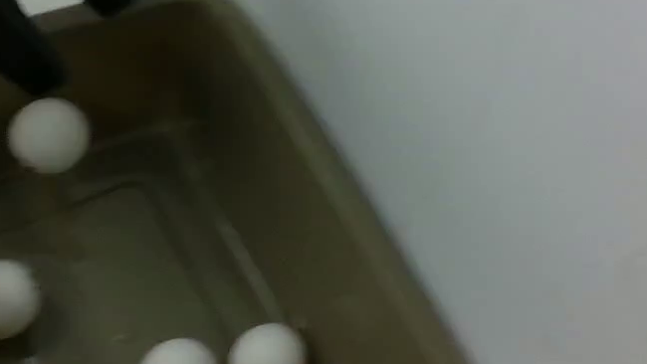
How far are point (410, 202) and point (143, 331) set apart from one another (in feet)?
0.563

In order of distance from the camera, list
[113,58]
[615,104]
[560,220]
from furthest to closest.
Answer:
[113,58] → [560,220] → [615,104]

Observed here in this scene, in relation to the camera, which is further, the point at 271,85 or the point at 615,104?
the point at 271,85

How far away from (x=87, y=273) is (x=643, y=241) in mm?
314

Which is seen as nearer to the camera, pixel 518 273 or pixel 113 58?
pixel 518 273

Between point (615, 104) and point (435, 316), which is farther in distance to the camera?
point (435, 316)

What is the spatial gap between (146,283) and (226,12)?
0.541 ft

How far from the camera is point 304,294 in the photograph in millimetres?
531

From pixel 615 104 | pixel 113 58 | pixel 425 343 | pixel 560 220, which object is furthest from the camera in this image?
pixel 113 58

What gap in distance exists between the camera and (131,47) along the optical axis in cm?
52.1

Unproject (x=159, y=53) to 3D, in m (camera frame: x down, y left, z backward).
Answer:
(-0.076, 0.097, -0.536)

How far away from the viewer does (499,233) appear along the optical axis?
0.419m

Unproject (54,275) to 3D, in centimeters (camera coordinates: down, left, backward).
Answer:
(5.4, 15.5, -51.5)

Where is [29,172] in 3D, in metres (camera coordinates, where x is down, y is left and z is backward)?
(-0.006, 0.179, -0.545)

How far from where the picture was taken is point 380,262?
0.463 meters

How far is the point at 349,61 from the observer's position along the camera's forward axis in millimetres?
469

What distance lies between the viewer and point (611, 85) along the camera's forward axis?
337mm

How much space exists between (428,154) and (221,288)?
0.555ft

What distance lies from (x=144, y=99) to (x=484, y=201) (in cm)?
23.9

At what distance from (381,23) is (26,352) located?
259 millimetres

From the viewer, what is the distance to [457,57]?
399 mm

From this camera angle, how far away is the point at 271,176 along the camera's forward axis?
51.8 cm

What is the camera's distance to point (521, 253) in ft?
1.353
